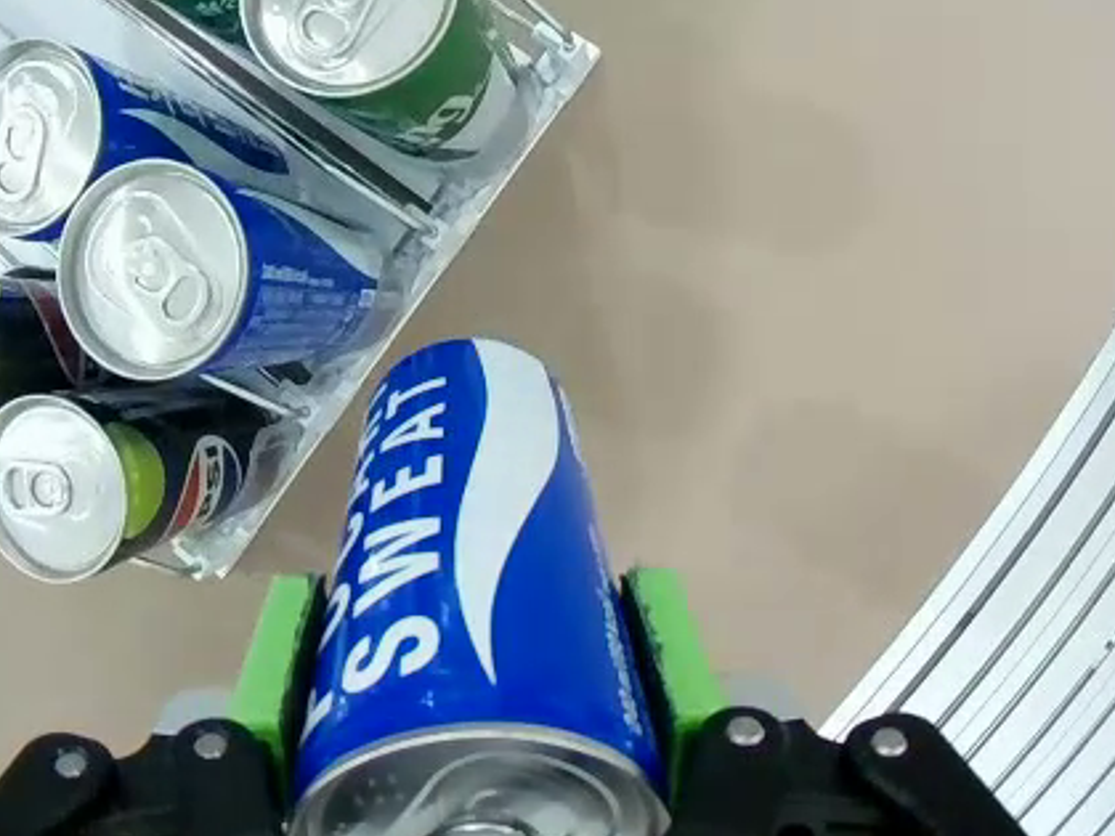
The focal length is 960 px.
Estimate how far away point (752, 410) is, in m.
0.33
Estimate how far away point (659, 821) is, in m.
0.10
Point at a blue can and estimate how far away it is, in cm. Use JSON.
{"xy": [479, 776], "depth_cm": 9.9}
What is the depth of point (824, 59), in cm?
32.5
